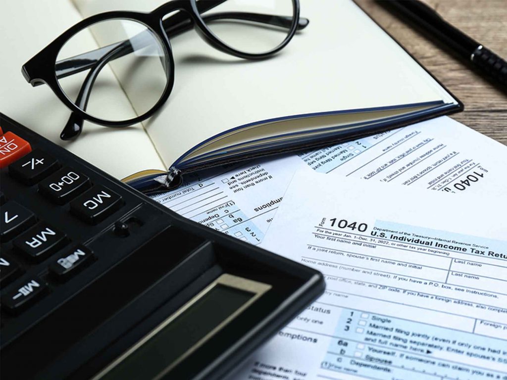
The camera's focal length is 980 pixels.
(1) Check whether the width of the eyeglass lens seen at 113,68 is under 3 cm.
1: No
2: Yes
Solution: 1
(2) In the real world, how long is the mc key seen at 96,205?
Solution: 1.7 cm.
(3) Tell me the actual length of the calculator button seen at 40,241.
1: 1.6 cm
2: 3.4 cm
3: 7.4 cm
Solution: 1
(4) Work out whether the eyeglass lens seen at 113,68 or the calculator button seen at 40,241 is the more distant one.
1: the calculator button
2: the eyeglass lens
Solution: 2
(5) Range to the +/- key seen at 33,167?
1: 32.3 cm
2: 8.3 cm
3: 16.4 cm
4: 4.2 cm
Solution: 1
